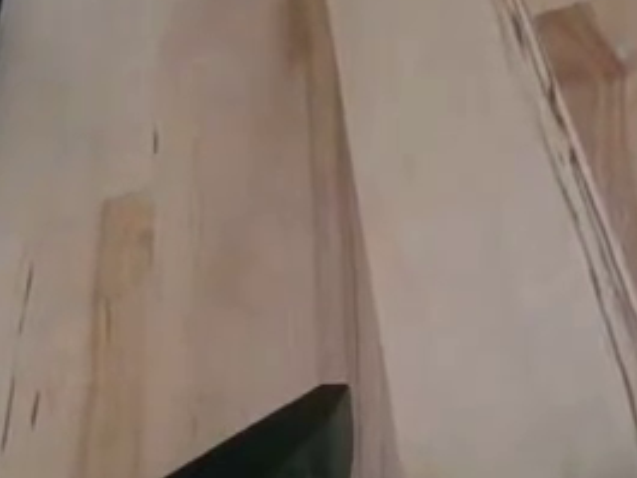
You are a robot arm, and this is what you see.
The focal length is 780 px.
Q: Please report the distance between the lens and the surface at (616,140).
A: 140 millimetres.
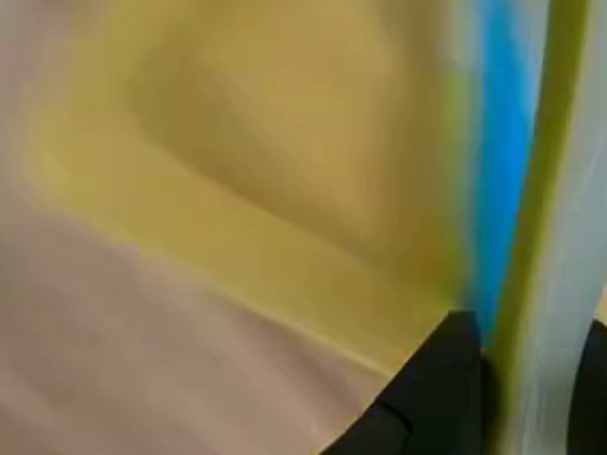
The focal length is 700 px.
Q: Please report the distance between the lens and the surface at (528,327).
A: 80 millimetres.
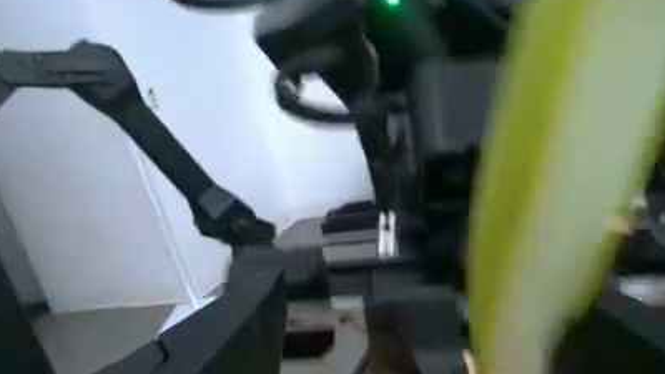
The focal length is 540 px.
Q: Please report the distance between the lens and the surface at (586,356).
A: 86 millimetres.
